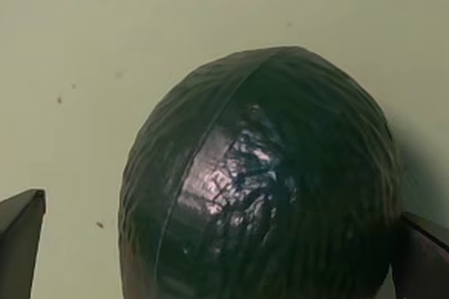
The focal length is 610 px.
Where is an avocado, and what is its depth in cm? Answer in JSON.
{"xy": [259, 210], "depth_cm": 9.7}
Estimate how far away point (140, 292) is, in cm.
11.2
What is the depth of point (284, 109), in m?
0.101
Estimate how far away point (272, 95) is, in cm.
10.2
